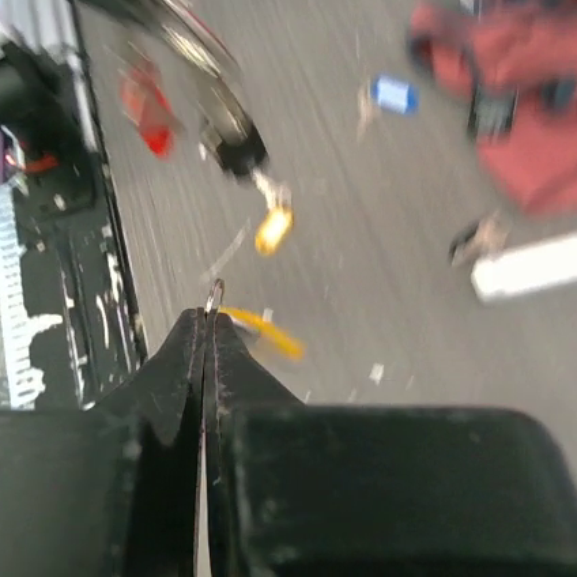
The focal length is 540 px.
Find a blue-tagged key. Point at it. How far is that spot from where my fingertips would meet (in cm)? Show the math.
Where the fingertips would meet: at (205, 320), depth ~ 14.9 cm
Blue-tagged key: at (393, 94), depth ~ 53.8 cm
Ahead = object depth - fingertip depth = 53.8 - 14.9 = 38.9 cm
Right of the fingertips ~ 18.5 cm
Down from the fingertips ~ -18.1 cm
Straight-line distance = sqrt(ahead**2 + right**2 + down**2) = sqrt(38.9**2 + 18.5**2 + (-18.1)**2) = 46.7 cm
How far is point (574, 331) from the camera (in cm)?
43.9
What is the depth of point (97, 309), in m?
0.514
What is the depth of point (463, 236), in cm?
48.0
